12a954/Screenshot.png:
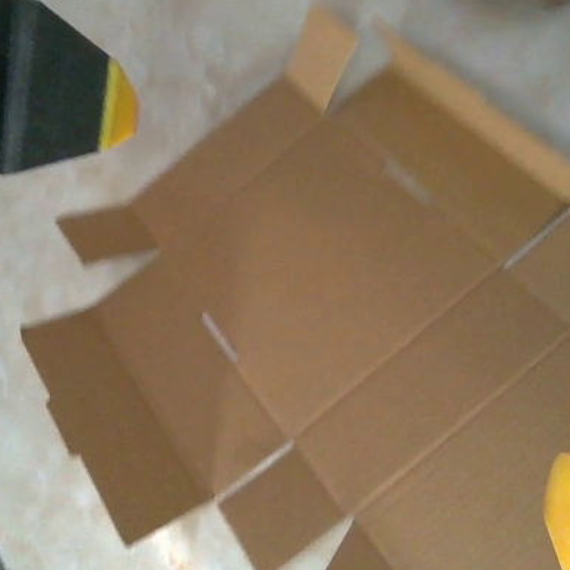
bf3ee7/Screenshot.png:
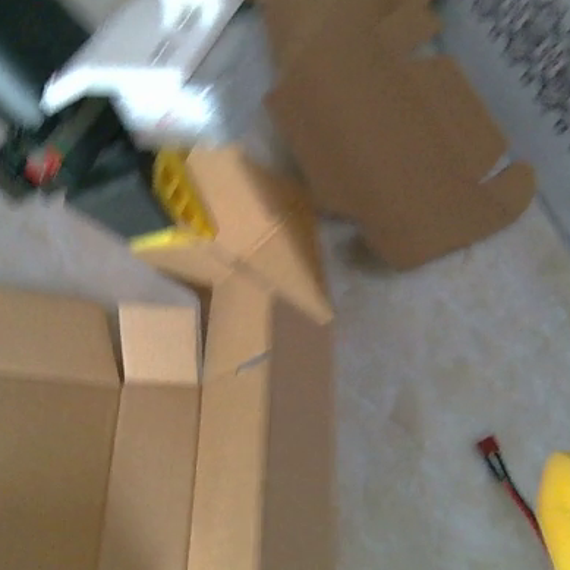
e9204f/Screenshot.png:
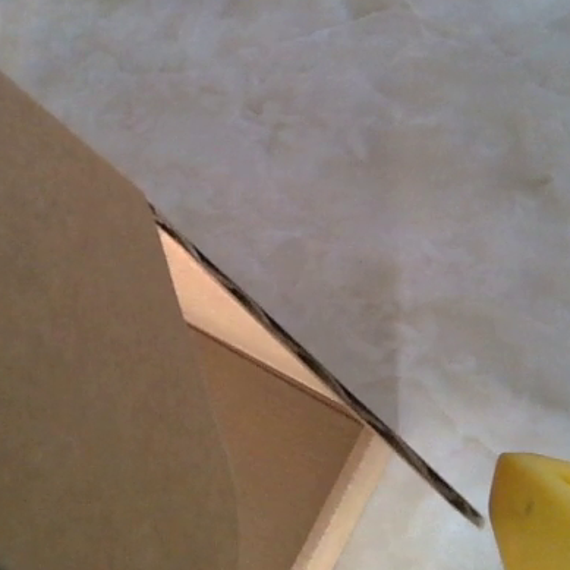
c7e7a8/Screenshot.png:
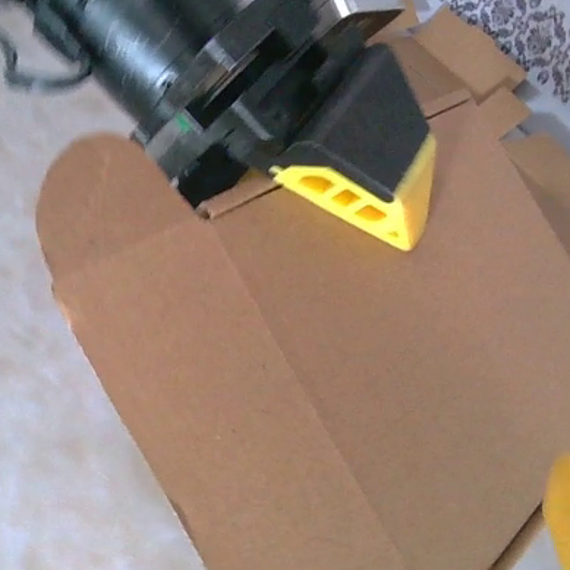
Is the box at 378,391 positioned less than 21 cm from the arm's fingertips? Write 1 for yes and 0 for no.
1
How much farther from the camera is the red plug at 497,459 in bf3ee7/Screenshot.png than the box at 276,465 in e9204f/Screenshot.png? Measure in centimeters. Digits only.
16.3
